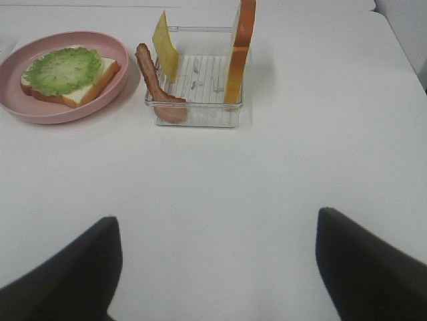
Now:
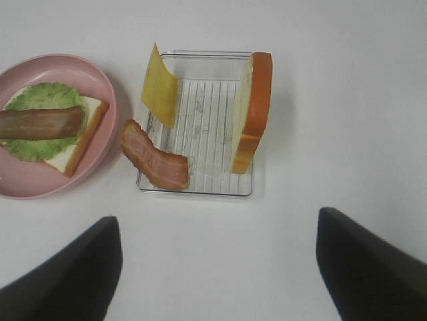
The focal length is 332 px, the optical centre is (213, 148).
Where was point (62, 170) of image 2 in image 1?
[78, 102]
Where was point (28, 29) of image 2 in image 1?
[57, 25]
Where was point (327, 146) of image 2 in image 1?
[303, 94]
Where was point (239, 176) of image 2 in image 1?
[230, 113]
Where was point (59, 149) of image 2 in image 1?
[77, 87]
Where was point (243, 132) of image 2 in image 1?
[234, 46]
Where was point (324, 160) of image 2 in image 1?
[301, 102]
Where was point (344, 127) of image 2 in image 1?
[316, 82]
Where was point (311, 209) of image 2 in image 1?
[292, 133]
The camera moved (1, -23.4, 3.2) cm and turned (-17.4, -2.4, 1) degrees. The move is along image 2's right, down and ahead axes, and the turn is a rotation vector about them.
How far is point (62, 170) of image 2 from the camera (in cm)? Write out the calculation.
Match in image 1: (78, 102)
Lens distortion: small
Corrected for the turn = (78, 102) rotated by (17.4, 2.4, -1) degrees = (81, -4)
Shift in y = -4 - 170 = -174 px
Pixels from centre = -4 - 148 = -152 px
Depth = (focal length * move down - pixels from centre * move ahead) / shift = (332 * (-23.4) - (-152) * 3.2) / (-174) = (-7768.8 - (-486.4)) / (-174) = -7282.4 / (-174) = 41.9 cm
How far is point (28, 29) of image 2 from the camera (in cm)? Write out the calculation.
Match in image 1: (57, 25)
Lens distortion: small
Corrected for the turn = (57, 25) rotated by (17.4, 2.4, -1) degrees = (44, -101)
Shift in y = -101 - 29 = -130 px
Pixels from centre = -101 - 148 = -249 px
Depth = (focal length * move down - pixels from centre * move ahead) / shift = (332 * (-23.4) - (-249) * 3.2) / (-130) = (-7768.8 - (-796.8)) / (-130) = -6972 / (-130) = 53.6 cm
